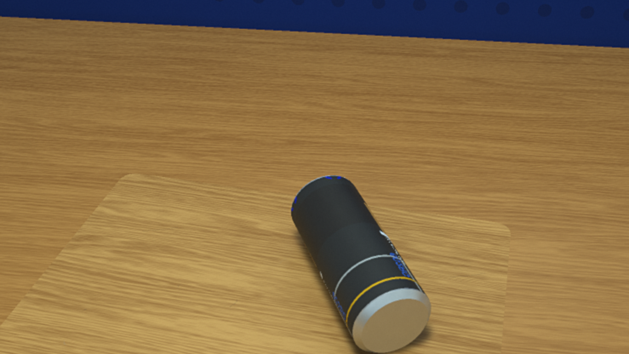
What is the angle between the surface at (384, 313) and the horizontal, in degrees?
Around 90 degrees.
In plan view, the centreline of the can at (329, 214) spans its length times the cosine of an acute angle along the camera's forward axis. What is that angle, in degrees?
Around 17 degrees.
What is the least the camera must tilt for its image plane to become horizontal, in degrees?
Around 54 degrees.
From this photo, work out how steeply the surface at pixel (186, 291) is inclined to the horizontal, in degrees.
Around 0 degrees.
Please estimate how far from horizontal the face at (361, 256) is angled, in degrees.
Around 14 degrees.
